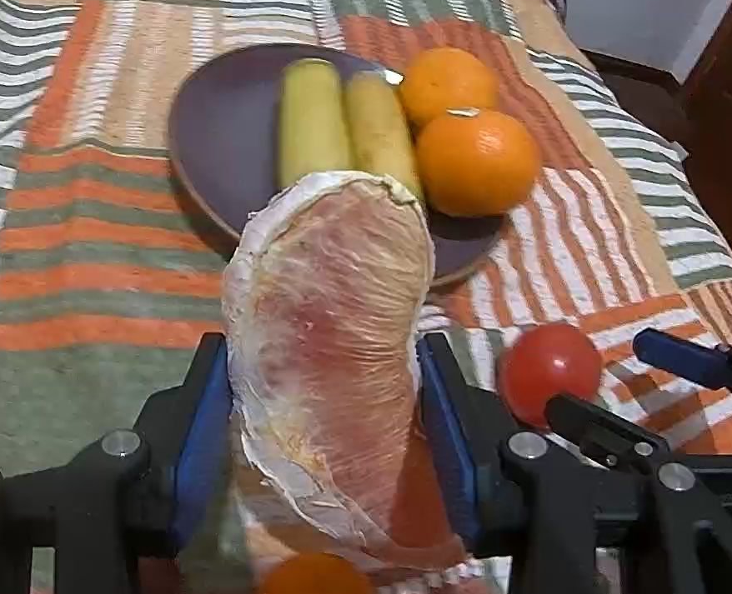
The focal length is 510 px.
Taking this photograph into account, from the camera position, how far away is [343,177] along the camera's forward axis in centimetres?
9.7

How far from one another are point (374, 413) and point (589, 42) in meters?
2.01

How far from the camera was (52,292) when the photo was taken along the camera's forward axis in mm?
190

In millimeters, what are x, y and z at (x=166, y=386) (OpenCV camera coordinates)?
(-76, 36, 186)

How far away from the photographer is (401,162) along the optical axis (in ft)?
0.79

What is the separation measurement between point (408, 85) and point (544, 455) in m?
0.25

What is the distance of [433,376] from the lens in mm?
104

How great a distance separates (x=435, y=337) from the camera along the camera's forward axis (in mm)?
117

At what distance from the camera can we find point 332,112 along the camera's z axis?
25.3 cm

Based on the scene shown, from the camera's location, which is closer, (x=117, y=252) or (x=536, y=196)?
(x=117, y=252)

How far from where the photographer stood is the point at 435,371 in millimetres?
107

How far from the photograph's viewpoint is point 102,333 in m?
0.19

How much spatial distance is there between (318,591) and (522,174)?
0.675 feet

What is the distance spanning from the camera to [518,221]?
0.30 meters

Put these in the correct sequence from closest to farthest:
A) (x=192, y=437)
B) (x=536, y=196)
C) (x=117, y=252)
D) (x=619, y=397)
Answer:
(x=192, y=437) → (x=117, y=252) → (x=619, y=397) → (x=536, y=196)

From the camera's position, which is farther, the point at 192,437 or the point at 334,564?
the point at 334,564

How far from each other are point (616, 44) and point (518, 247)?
191.8cm

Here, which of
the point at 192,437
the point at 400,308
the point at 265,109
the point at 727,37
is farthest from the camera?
the point at 727,37

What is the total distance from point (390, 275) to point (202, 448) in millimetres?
48

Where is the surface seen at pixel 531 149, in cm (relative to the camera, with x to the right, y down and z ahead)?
(8.6, -7.4, 24.7)

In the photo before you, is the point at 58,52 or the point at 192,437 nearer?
the point at 192,437

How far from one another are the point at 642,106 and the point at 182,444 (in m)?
2.13

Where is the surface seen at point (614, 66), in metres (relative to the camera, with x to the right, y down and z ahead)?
(1.036, -0.894, 1.763)
